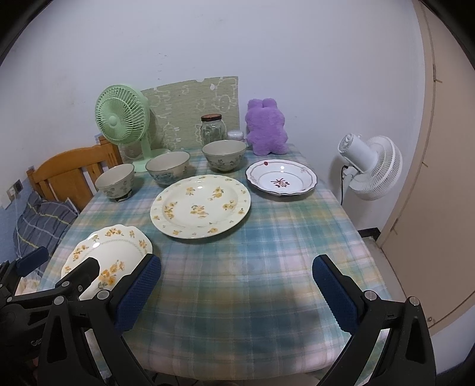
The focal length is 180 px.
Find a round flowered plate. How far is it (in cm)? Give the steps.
Location: (198, 207)
Opposite edges: (151, 220), (249, 193)
Size in pixels = √((249 - 151)² + (220 - 193)²) = 102 px
Actual size ≈ 20.1 cm
Distance from the camera = focal length × actual size / size in pixels = 180 × 20.1 / 102 = 35.5 cm
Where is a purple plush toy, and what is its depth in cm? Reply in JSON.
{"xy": [267, 137], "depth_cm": 57.2}
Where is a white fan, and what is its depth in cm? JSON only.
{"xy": [376, 160], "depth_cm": 53.3}
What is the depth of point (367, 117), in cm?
62.3
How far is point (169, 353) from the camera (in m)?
0.161
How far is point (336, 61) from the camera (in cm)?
48.4
